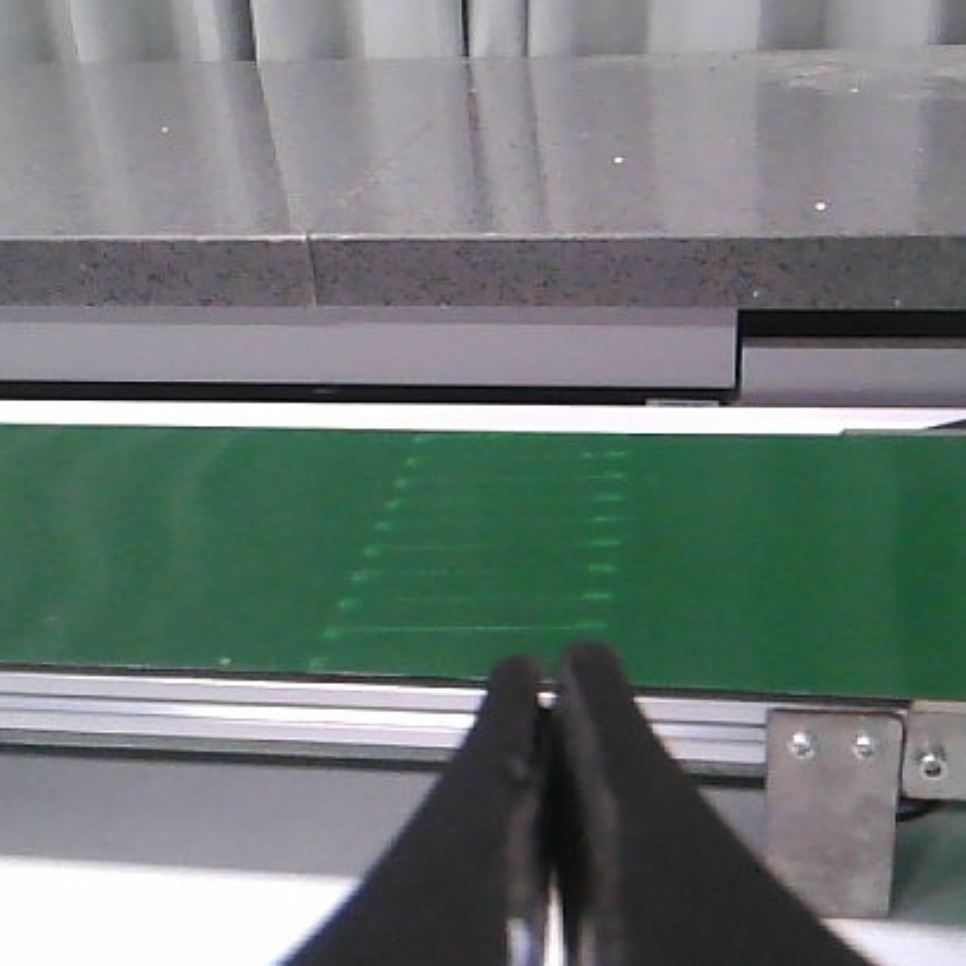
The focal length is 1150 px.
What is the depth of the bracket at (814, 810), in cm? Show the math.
Real span ≈ 3.2 cm
Edges: (767, 808), (894, 815)
Apparent span = √((894 - 767)² + (815 - 808)²) = 127 px
Depth = focal length × real span / apparent span = 1150 × 3.2 / 127 = 29.0 cm
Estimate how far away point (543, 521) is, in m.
0.38
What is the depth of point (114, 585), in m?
0.36
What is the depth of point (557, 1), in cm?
101.8
